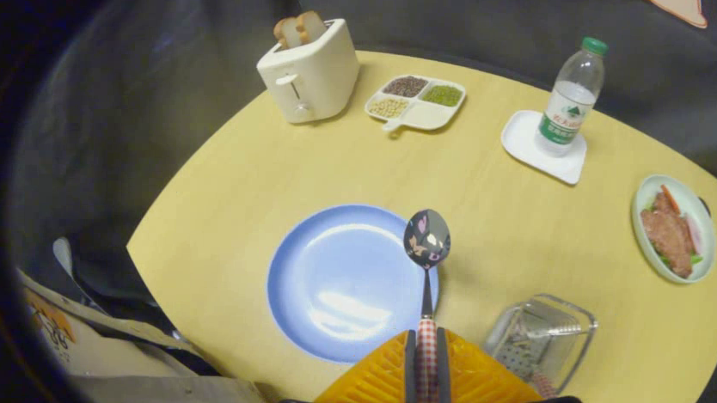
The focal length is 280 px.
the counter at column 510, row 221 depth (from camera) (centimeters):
32.1
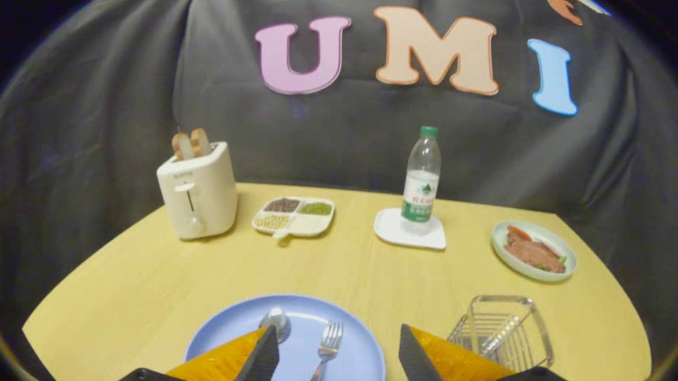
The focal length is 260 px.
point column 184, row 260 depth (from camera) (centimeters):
38.5
